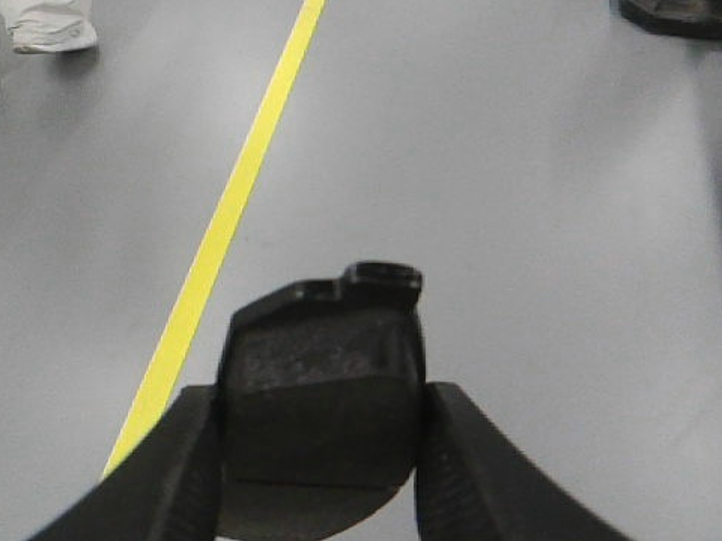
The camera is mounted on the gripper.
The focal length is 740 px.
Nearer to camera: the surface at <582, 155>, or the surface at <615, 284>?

surface at <615, 284>

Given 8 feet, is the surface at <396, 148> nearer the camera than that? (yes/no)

yes

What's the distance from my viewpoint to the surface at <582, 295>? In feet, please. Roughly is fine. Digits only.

5

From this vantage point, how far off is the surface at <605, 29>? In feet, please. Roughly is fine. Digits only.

7

